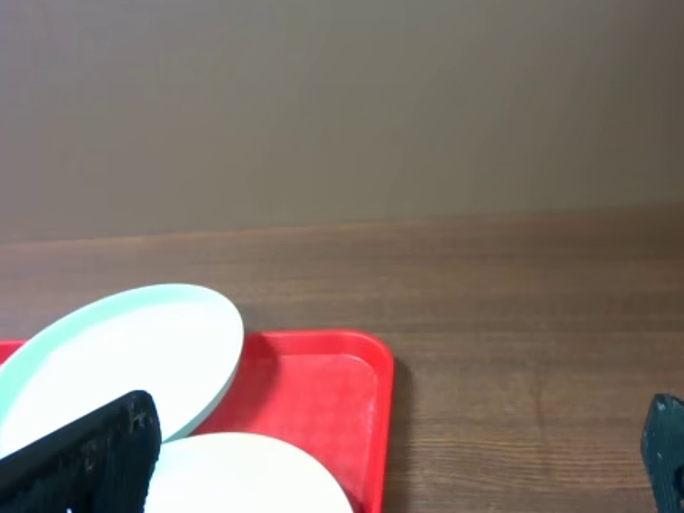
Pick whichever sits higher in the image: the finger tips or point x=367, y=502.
The finger tips.

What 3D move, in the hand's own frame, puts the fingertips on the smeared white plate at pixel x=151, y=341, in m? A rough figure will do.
left: 0.21, down: 0.18, forward: 0.27

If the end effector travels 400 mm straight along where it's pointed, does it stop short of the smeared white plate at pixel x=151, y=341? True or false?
False.

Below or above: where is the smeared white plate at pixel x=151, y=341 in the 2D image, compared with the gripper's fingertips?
Above.

